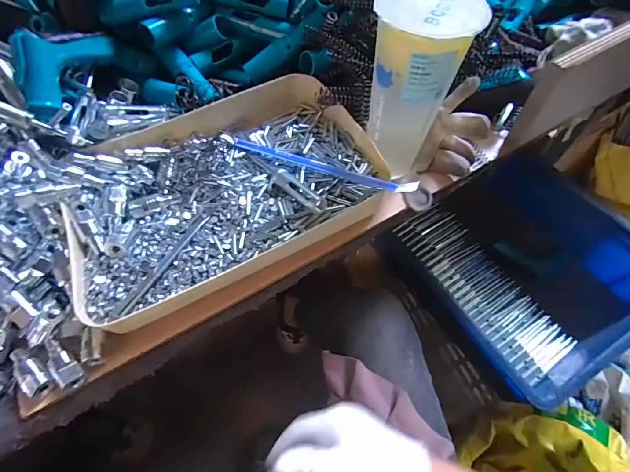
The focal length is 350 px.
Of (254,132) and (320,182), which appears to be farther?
(254,132)

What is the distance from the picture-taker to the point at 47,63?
0.369 m

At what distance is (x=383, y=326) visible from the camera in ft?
1.536

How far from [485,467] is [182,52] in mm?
790

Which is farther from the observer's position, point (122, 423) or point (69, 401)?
point (122, 423)

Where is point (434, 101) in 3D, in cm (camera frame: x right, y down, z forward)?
(10.7, -12.1, 31.2)

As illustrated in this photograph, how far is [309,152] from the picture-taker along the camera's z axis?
0.410 m

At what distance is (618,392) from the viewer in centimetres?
66.2

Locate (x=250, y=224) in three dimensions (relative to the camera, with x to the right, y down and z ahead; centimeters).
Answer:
(-6.5, -1.2, 34.9)

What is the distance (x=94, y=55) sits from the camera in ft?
1.366

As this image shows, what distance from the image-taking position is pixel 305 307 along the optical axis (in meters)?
0.920

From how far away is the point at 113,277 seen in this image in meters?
0.326

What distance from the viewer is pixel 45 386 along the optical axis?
0.306 m

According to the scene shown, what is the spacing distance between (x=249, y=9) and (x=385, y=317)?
452mm

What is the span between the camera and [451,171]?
404mm

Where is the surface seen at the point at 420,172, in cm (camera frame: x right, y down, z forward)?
(12.6, -7.6, 41.4)

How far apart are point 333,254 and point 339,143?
132 mm

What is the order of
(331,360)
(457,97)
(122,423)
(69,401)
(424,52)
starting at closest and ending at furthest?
(424,52), (69,401), (457,97), (331,360), (122,423)

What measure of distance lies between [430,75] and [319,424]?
31.2cm

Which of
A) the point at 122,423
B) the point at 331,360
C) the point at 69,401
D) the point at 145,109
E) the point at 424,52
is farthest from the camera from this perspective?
the point at 122,423

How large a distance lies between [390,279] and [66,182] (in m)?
0.565

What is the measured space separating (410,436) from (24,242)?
44.8cm

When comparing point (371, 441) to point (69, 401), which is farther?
point (69, 401)
